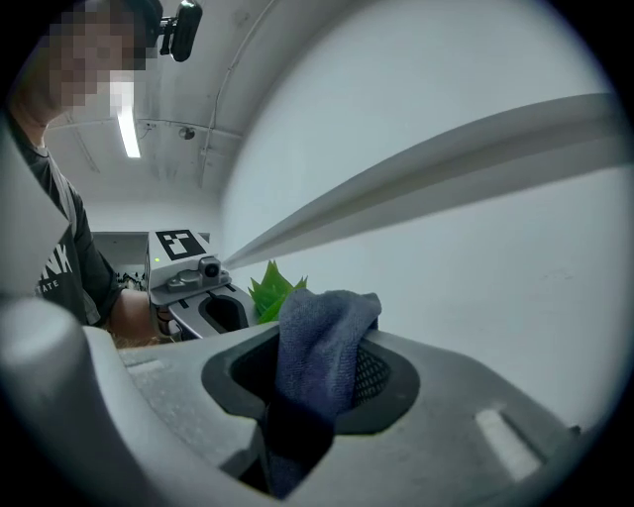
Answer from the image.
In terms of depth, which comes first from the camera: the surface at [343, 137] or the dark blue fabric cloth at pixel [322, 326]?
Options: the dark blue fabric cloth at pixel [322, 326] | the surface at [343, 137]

the dark blue fabric cloth at pixel [322, 326]

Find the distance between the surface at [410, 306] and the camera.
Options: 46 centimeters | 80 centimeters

46 centimeters

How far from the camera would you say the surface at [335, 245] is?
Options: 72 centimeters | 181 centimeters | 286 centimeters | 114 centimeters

72 centimeters

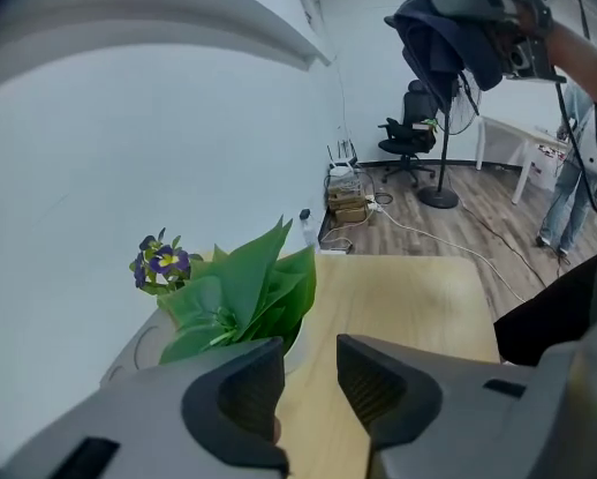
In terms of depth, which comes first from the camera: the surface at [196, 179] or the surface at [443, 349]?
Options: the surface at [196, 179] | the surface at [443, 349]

the surface at [443, 349]

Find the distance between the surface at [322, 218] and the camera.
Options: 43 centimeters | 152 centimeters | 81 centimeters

152 centimeters

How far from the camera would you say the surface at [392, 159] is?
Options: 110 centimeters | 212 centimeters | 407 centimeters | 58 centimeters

212 centimeters

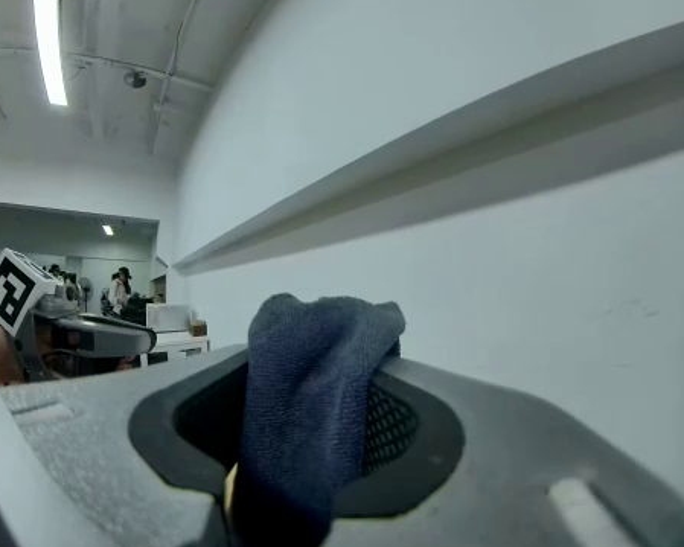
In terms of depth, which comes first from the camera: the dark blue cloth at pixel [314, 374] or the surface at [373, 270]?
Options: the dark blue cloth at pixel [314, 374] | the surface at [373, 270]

the dark blue cloth at pixel [314, 374]

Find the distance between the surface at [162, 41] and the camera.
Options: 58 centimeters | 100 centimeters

100 centimeters

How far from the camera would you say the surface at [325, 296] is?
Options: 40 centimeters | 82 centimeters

82 centimeters

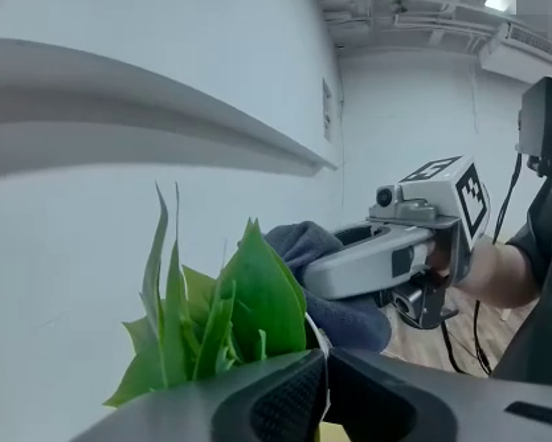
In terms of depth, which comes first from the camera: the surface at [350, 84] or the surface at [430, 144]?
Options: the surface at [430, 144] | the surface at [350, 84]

the surface at [430, 144]

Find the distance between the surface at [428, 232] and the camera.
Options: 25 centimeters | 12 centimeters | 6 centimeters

12 centimeters

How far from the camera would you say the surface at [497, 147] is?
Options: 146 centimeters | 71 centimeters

146 centimeters

